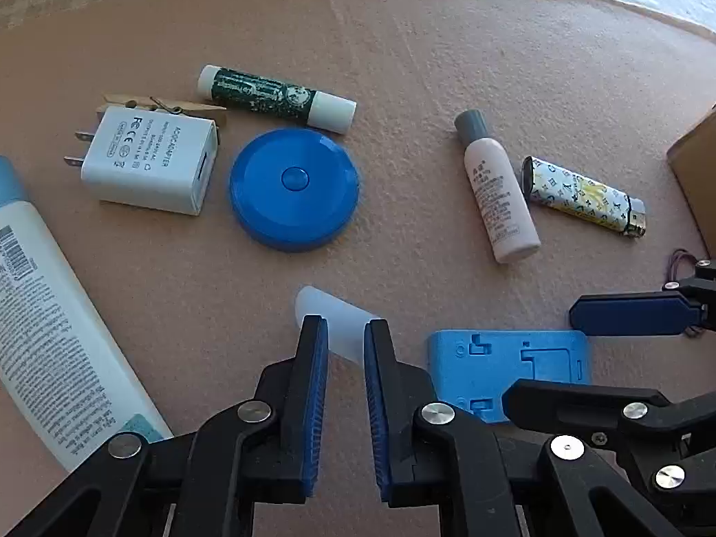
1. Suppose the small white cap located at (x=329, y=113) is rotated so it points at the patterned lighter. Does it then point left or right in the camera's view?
right
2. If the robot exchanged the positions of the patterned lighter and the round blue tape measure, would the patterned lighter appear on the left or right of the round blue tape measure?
left
